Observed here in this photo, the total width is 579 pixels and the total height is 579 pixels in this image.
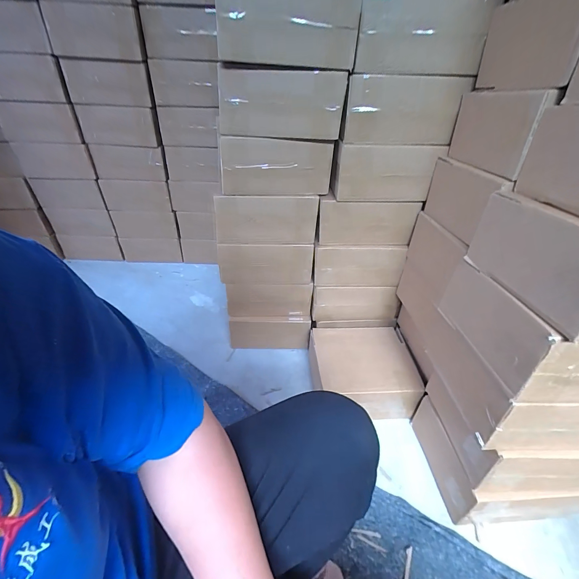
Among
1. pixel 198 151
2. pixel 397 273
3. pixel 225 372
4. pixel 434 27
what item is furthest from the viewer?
pixel 198 151

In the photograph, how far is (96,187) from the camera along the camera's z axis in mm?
1216

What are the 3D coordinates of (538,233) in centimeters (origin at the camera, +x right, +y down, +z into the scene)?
(33.7, -7.6, 42.4)

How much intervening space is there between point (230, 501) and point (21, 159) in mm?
1475

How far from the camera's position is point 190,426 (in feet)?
0.980

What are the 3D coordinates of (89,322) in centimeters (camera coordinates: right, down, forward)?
(-14.2, 2.3, 22.3)

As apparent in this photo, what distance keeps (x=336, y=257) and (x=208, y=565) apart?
0.678 meters

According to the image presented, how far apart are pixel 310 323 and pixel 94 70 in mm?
1061

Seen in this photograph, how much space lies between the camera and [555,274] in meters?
0.405

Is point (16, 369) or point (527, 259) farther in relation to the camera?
point (527, 259)

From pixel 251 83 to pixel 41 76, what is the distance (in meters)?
0.905

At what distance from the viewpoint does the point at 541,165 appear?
18.19 inches

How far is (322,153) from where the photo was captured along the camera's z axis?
68.4 cm

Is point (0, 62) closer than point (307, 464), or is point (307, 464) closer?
point (307, 464)

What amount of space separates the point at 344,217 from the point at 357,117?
220mm

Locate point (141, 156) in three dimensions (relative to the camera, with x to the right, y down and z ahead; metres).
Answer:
(-0.539, -0.484, 1.140)

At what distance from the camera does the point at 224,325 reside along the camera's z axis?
1.080 m

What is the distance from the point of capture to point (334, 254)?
0.831 metres

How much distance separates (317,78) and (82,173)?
104.0 centimetres

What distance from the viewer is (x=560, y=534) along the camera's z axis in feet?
2.126

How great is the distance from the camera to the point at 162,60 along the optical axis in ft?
3.182

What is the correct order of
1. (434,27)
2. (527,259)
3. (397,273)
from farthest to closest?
(397,273), (434,27), (527,259)

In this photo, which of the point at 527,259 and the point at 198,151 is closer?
the point at 527,259
